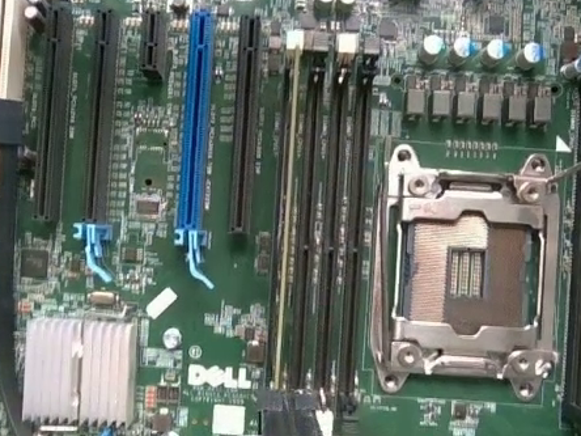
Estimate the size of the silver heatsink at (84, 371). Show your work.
True size ≈ 4.5 cm
Edge pixels: (25, 368), (135, 374)
Size in the image = √((135 - 25)² + (374 - 368)²) = 110 px
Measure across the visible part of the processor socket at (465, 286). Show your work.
True size ≈ 8.3 cm
Edge pixels: (463, 374), (469, 171)
Size in the image = √((469 - 463)² + (374 - 171)²) = 203 px
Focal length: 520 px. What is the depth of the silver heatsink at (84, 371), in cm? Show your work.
Distance = focal length · true size / size in the image = 520 · 4.5 / 110 = 21.3 cm
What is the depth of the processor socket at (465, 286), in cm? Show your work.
Distance = focal length · true size / size in the image = 520 · 8.3 / 203 = 21.3 cm
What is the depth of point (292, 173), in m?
0.216
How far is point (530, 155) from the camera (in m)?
0.216
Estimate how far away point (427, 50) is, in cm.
21.1
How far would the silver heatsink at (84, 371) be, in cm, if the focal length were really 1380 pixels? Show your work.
Distance = focal length · true size / size in the image = 1380 · 4.5 / 110 = 56.5 cm
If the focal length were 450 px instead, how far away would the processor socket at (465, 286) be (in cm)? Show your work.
Distance = focal length · true size / size in the image = 450 · 8.3 / 203 = 18.4 cm
